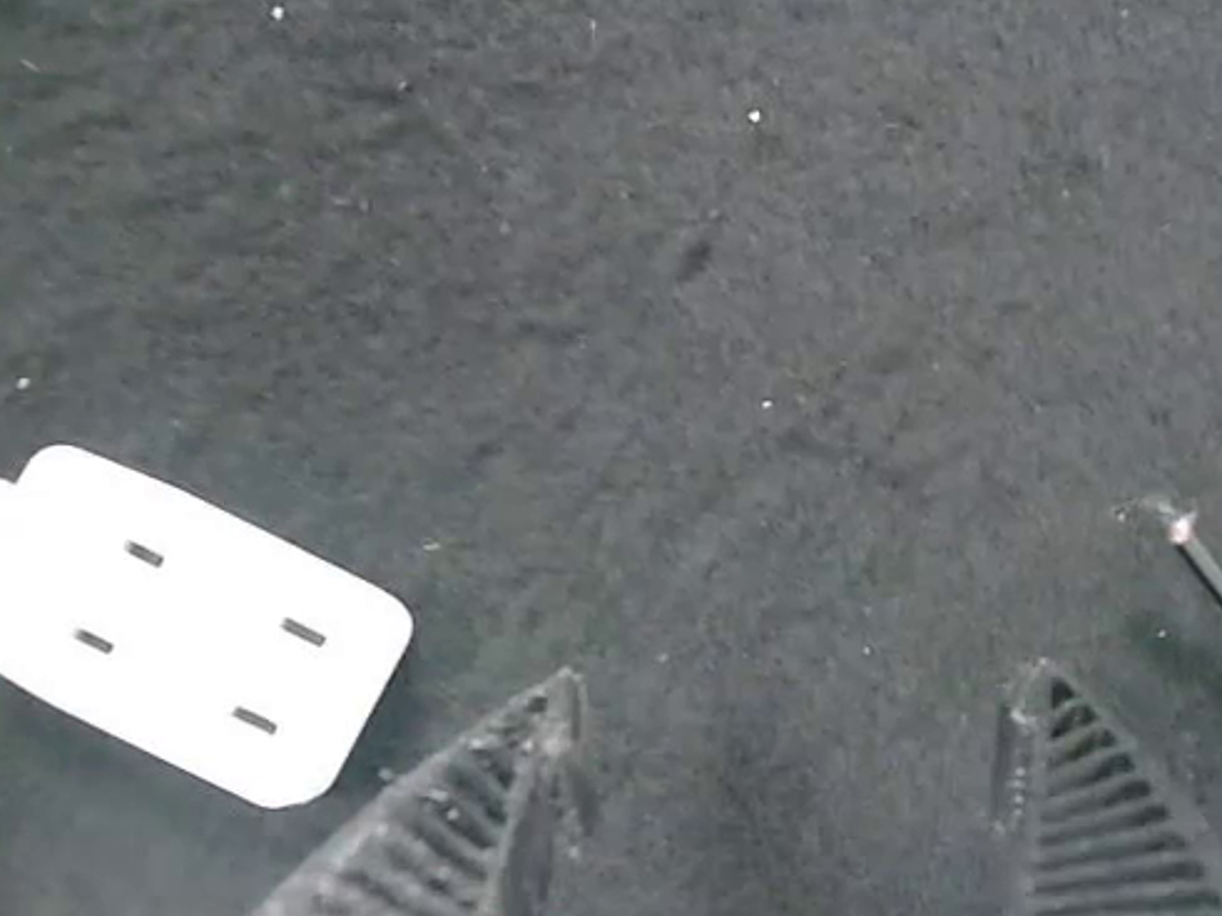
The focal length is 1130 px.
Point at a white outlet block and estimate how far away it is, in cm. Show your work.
Pixel: (175, 623)
Opposite edges: (103, 728), (215, 505)
Size in pixels = √((215 - 103)² + (728 - 505)²) = 250 px
True size ≈ 3.0 cm
Distance from the camera = focal length × true size / size in pixels = 1130 × 3.0 / 250 = 13.6 cm
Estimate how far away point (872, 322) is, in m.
0.17
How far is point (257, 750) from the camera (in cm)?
13.7
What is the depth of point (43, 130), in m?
0.16
